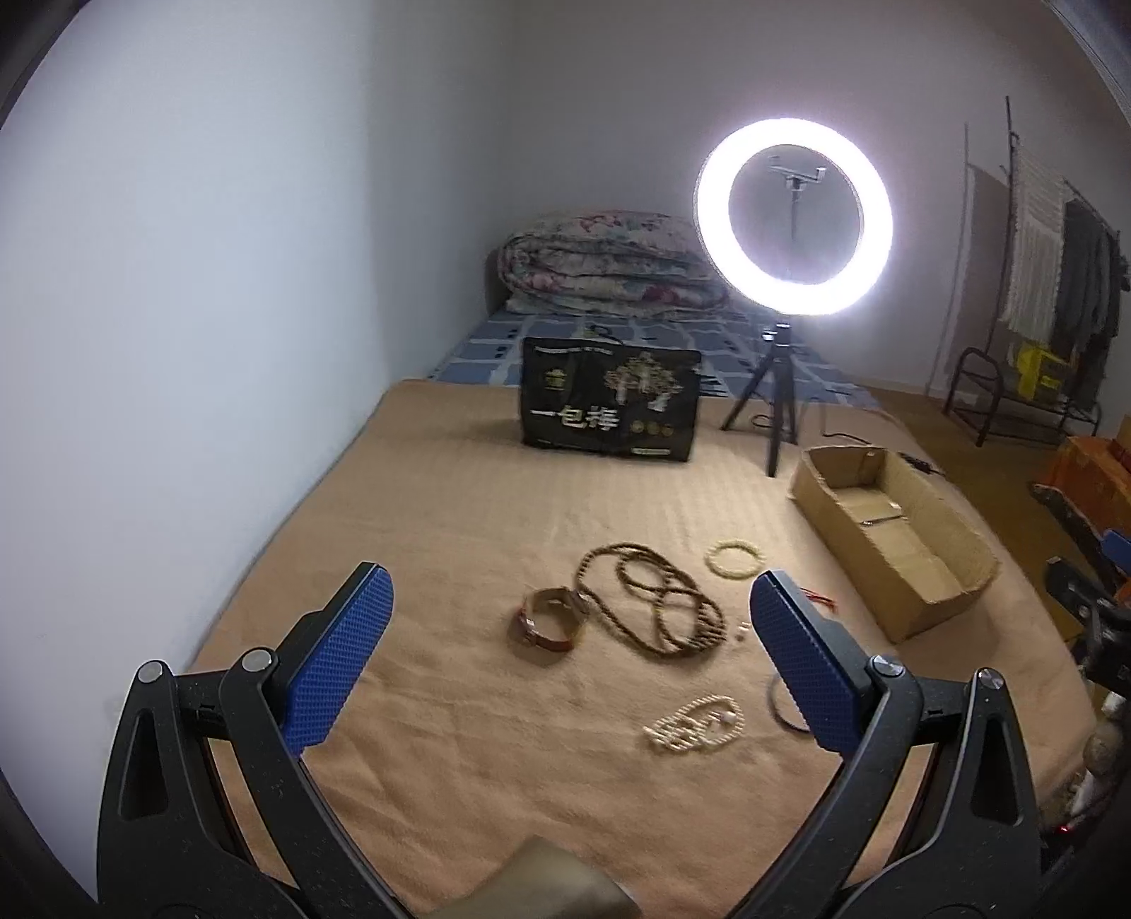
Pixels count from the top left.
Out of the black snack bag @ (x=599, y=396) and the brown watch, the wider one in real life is the black snack bag.
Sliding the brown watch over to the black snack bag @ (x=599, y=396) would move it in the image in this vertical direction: up.
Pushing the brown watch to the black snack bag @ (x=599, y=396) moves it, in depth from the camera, farther
